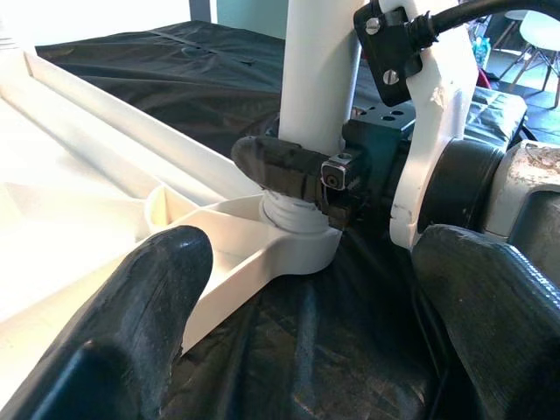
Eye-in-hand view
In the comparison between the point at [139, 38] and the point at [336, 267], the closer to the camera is the point at [336, 267].
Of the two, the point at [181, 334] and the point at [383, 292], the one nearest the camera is the point at [181, 334].
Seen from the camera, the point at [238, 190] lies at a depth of 249 mm.
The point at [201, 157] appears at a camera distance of 264 mm.
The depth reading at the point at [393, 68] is 138 mm.
